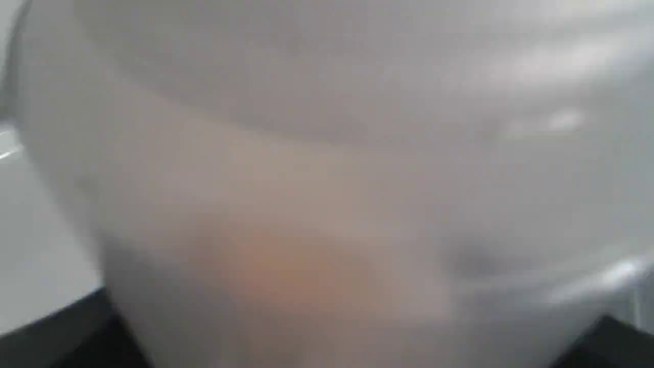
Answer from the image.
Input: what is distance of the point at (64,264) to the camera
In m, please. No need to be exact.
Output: 0.24 metres
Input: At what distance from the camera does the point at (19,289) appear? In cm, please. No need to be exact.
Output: 22 centimetres
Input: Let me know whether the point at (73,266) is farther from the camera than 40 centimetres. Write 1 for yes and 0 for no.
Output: 0
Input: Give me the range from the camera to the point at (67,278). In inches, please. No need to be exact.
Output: 10 inches
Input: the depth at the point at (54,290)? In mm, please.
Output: 237 millimetres
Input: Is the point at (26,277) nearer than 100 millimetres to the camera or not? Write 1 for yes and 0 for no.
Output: 0
